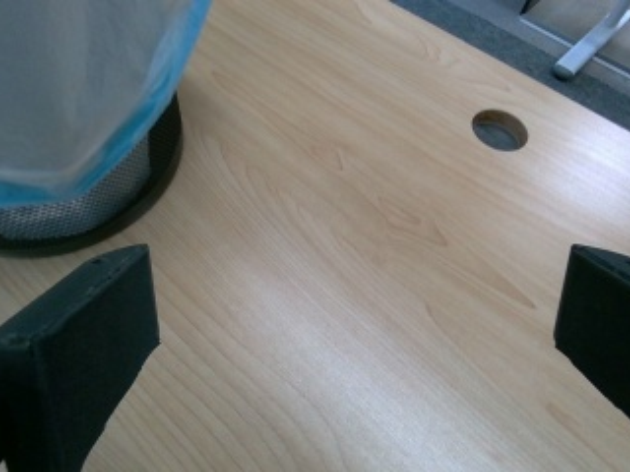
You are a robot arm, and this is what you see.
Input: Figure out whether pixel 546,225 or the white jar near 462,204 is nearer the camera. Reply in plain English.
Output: No white jar in view, so I can't say.
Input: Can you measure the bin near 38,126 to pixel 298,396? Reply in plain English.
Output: Looks like 7.4 inches.
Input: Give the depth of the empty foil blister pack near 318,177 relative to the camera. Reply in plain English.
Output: I can't find the empty foil blister pack in this picture.
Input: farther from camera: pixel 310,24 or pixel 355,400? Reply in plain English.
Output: Pixel 310,24.
